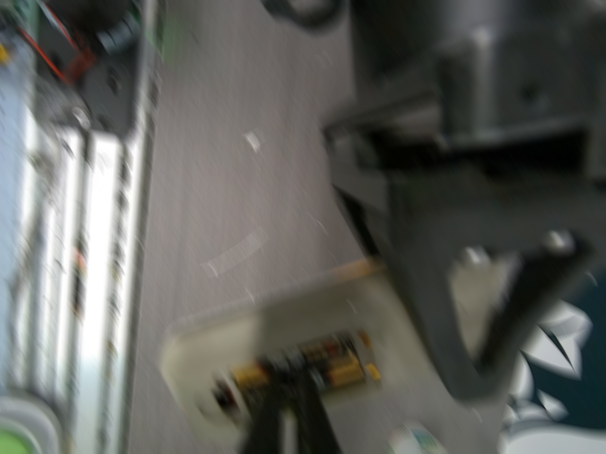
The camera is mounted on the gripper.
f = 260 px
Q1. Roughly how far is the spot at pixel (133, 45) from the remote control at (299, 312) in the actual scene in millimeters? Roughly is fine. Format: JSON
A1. {"value_mm": 275}

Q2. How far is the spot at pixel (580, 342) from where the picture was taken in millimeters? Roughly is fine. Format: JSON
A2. {"value_mm": 516}

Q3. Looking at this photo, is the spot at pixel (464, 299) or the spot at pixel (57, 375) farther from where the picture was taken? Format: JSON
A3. {"value": "spot at pixel (57, 375)"}

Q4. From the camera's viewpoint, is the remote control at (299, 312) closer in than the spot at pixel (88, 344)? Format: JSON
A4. {"value": true}

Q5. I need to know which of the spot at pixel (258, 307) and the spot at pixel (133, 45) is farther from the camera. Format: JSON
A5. {"value": "spot at pixel (133, 45)"}

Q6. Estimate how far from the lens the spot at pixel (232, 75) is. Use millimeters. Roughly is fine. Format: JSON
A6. {"value_mm": 276}

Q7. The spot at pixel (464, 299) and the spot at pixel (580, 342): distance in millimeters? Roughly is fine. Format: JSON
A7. {"value_mm": 653}

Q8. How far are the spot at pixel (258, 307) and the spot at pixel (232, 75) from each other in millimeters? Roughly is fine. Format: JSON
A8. {"value_mm": 262}

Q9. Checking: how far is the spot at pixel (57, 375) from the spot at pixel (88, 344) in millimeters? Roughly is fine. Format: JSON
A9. {"value_mm": 35}

